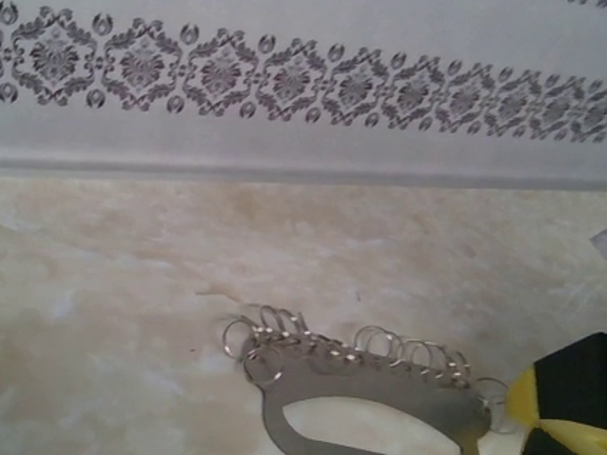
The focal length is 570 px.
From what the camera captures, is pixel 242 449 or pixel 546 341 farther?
pixel 546 341

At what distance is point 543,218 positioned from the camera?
0.56 meters

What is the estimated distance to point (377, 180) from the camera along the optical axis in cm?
55.4

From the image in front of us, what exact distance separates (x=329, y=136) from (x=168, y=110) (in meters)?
0.15

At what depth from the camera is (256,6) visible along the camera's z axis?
39.8 cm

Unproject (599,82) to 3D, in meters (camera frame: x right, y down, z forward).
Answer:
(0.287, -0.142, 0.591)

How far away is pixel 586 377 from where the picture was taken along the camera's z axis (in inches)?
11.25

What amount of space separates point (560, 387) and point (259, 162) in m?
0.29

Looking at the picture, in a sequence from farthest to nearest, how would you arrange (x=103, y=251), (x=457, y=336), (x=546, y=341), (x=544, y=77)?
(x=544, y=77)
(x=546, y=341)
(x=457, y=336)
(x=103, y=251)

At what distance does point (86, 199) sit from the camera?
0.37m

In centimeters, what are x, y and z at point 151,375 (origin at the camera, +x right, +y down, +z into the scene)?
(-8.1, 7.8, 28.9)

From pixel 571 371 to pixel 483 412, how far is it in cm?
7.3

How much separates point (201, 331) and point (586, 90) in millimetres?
475

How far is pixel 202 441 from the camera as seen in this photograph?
27.2 cm

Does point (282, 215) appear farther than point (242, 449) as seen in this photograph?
Yes

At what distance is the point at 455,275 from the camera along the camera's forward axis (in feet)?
1.46

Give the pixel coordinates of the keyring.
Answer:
(358, 375)

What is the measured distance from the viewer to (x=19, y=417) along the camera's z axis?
9.76 inches
